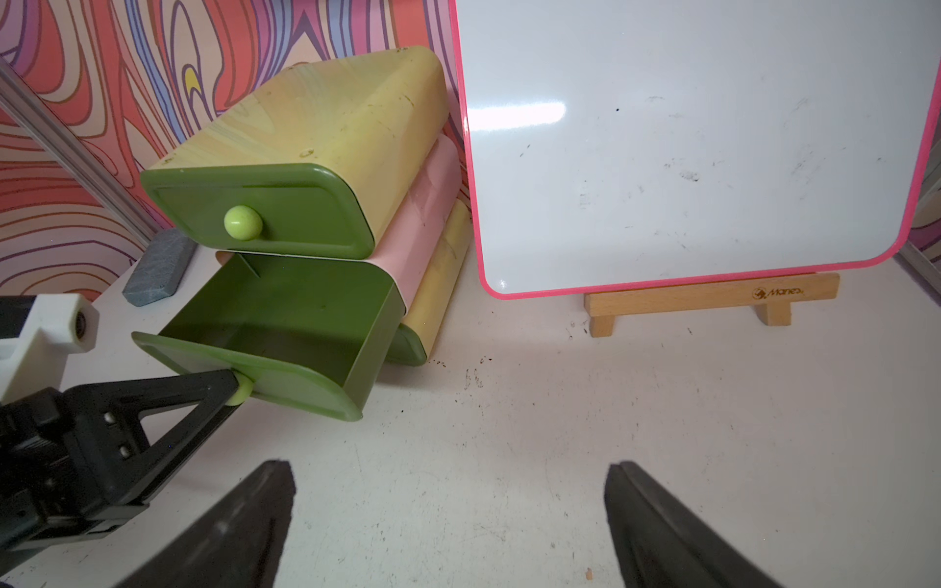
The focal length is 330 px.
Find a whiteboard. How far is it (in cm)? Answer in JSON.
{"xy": [691, 141], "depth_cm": 27.4}
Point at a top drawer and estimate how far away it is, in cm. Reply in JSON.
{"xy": [311, 156], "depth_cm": 20.8}
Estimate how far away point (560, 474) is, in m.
0.273
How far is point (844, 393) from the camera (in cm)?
27.0
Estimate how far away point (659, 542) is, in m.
0.072
